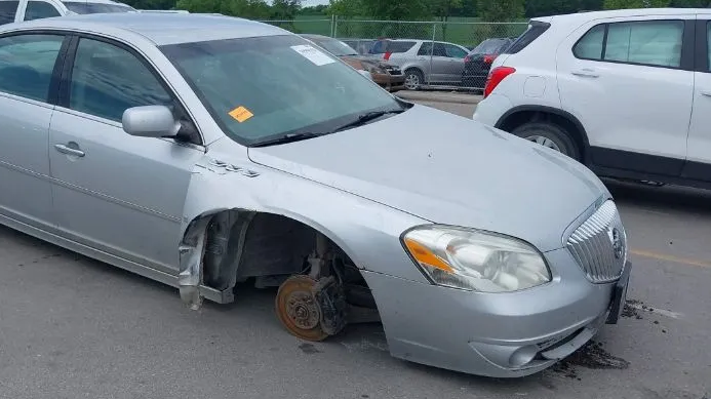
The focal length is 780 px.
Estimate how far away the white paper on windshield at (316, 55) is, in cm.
514.1
